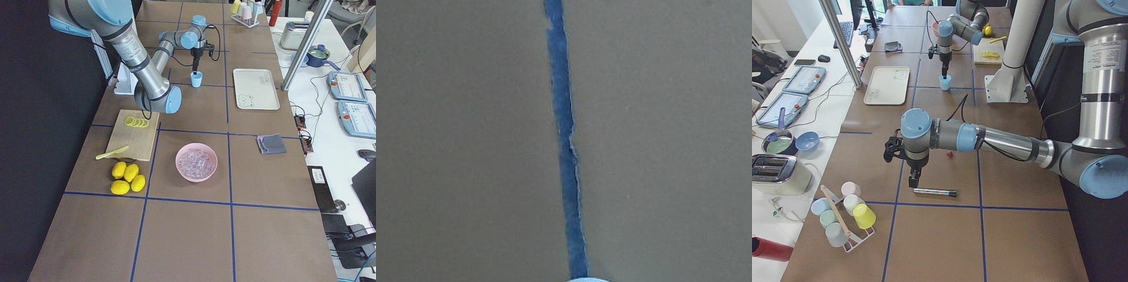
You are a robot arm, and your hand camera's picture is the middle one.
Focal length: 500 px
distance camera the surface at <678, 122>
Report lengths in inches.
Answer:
10.2 in.
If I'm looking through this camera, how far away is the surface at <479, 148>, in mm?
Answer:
255 mm.
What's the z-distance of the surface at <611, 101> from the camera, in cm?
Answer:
25.8 cm.
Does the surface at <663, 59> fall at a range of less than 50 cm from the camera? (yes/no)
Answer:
Yes.
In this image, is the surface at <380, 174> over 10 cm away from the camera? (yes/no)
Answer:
Yes.
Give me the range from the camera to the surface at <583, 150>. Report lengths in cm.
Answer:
25.6 cm.
